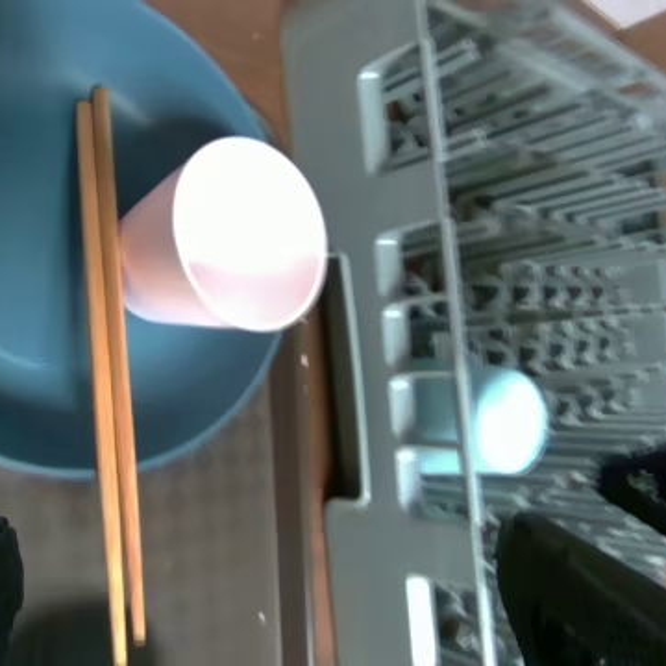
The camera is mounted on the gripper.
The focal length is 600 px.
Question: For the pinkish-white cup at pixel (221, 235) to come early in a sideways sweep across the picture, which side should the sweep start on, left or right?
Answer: left

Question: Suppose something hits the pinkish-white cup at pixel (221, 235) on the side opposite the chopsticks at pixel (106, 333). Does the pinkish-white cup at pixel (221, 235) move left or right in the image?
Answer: left

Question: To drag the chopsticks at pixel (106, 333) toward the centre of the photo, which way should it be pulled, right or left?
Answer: right

